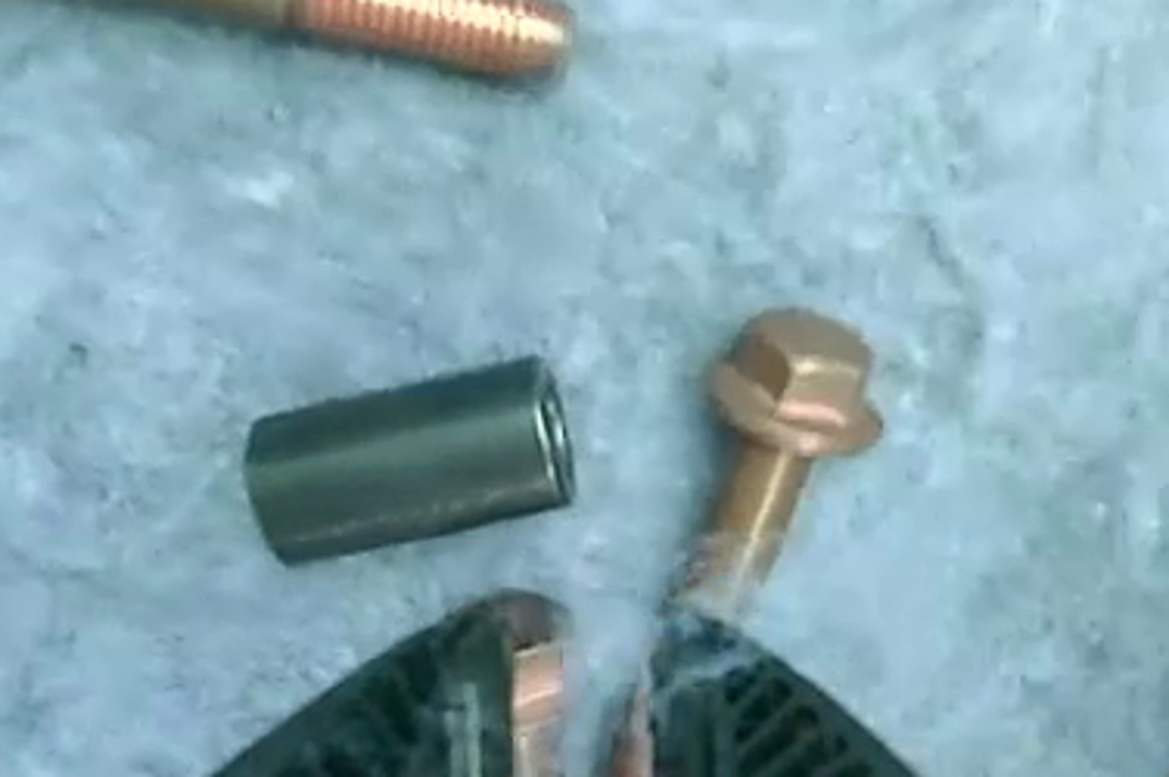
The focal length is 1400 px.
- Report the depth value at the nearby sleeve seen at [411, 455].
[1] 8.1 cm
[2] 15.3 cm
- 2
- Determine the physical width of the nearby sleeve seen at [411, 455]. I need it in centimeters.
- 1.7 cm
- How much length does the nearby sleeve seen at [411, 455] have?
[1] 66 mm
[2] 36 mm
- 2
